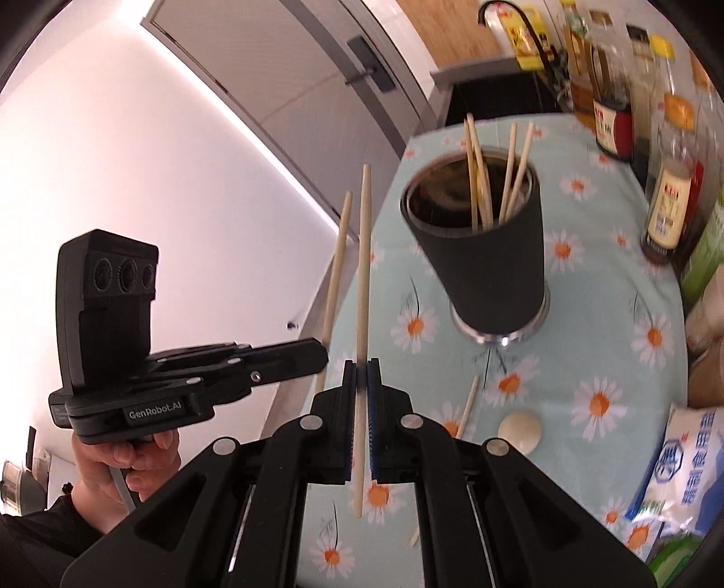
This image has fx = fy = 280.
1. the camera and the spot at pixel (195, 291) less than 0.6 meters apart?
No.
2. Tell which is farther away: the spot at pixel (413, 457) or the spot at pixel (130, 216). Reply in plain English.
I think the spot at pixel (130, 216).
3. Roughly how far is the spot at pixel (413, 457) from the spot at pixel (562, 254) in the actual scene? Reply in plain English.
0.316 meters
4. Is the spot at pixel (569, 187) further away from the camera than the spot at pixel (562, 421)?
Yes.
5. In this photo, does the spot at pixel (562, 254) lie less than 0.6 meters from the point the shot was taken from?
Yes.
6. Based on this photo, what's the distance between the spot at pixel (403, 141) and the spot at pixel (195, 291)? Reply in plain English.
Just about 1.223 meters.
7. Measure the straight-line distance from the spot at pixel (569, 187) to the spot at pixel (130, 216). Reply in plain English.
The distance is about 1.466 meters.
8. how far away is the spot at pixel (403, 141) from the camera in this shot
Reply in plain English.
It's roughly 1.130 meters from the lens.
